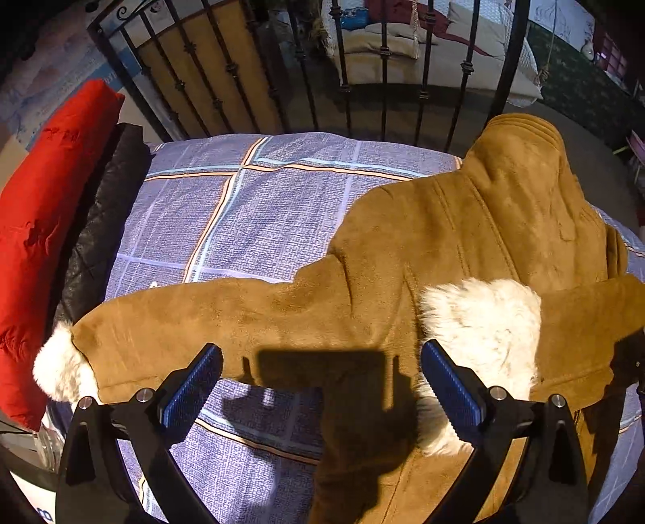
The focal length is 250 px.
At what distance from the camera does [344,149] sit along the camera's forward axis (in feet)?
1.016

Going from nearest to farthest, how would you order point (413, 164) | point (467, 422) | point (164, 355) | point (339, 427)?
1. point (467, 422)
2. point (339, 427)
3. point (164, 355)
4. point (413, 164)

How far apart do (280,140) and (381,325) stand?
31.0 centimetres

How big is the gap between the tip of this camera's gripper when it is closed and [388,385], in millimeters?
70

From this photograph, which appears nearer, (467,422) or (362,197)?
(467,422)

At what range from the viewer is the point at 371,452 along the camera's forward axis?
141 mm

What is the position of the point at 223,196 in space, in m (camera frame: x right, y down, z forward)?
(-0.133, -0.101, 0.305)

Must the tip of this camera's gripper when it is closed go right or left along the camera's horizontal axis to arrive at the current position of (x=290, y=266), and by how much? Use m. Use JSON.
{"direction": "left", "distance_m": 0.033}

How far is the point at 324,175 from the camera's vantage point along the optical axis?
293mm

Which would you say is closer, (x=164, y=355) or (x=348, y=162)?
(x=164, y=355)

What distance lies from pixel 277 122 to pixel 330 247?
0.730 metres

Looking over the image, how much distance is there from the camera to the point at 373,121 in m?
0.682

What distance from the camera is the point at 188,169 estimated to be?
34.3 centimetres

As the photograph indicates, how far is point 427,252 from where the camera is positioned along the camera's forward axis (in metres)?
0.196

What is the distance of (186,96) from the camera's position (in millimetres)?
623

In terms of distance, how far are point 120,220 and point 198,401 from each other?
0.398 m

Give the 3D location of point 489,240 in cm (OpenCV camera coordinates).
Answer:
(15.4, -2.9, 18.9)

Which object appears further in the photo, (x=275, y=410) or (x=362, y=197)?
(x=362, y=197)

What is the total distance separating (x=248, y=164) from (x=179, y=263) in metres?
0.169

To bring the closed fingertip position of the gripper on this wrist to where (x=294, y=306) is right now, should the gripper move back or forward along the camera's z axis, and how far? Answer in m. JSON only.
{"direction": "forward", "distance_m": 0.047}

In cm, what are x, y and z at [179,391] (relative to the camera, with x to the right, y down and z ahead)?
(-5.0, 4.2, 6.8)

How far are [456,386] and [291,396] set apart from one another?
168 mm

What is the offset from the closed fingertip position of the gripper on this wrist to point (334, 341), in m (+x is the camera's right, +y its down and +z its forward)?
(0.008, 0.011, 0.028)

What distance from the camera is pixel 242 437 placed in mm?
190

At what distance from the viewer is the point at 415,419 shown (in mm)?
147

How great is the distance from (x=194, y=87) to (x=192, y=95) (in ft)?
0.128

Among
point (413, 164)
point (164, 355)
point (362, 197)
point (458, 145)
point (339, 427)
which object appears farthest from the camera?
point (458, 145)
